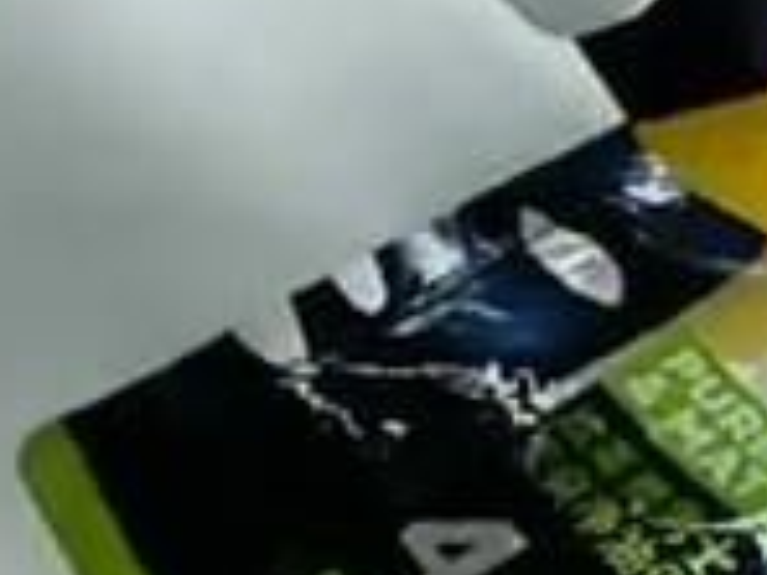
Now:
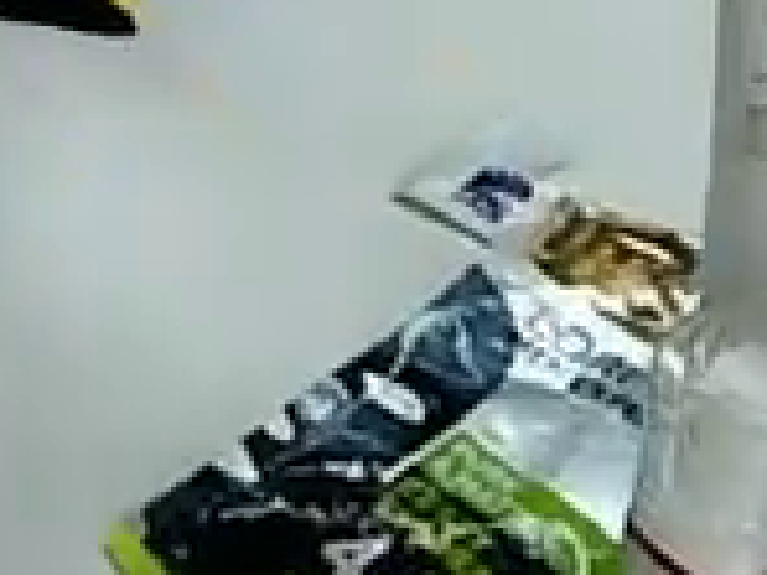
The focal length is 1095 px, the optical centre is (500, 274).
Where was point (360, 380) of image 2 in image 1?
[516, 221]
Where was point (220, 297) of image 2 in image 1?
[301, 70]
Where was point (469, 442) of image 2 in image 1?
[697, 355]
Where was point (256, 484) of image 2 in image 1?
[305, 384]
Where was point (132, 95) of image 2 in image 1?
out of view
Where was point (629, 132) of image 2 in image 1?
out of view
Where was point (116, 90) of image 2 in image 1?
out of view
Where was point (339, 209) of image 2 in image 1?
out of view
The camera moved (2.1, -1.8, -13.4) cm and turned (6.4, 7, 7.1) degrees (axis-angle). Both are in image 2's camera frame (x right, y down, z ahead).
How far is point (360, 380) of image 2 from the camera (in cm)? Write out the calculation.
In image 1: (516, 221)
Lens distortion: small
Corrected for the turn = (516, 221) rotated by (-6.4, -7, -7.1) degrees = (383, 350)
Disparity in y = 350 - 380 = -30 px
Pixels from centre = 350 - 274 = 76 px
Depth = (focal length · move down - pixels from centre · move ahead) / disparity = (1095 · (-1.8) - 76 · (-13.4)) / (-30) = (-1971 - (-1018.4)) / (-30) = -952.6 / (-30) = 31.8 cm
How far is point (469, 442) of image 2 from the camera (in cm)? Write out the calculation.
In image 1: (697, 355)
Lens distortion: small
Corrected for the turn = (697, 355) rotated by (-6.4, -7, -7.1) degrees = (579, 460)
Disparity in x = 579 - 469 = 110 px
Pixels from centre = 579 - 500 = 79 px
Depth = (focal length · move right - pixels from centre · move ahead) / disparity = (1095 · 2.1 - 79 · (-13.4)) / 110 = (2299.5 - (-1058.6)) / 110 = 3358.1 / 110 = 30.5 cm
